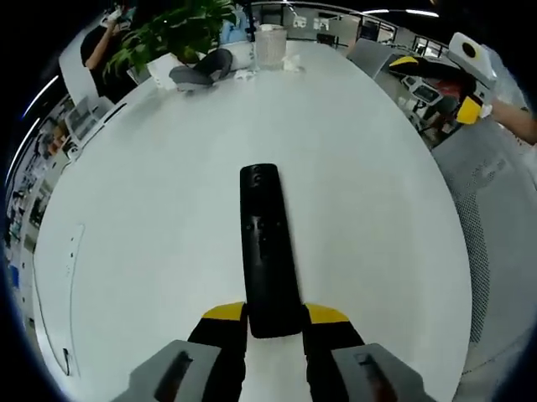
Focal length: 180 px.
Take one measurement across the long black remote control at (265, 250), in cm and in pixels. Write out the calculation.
Physical size ≈ 3.5 cm
Endpoints: (243, 254), (291, 247)
Apparent size = √((291 - 243)² + (254 - 247)²) = 49 px
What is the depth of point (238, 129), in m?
0.224
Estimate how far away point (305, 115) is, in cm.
23.7
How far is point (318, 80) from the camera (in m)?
0.315
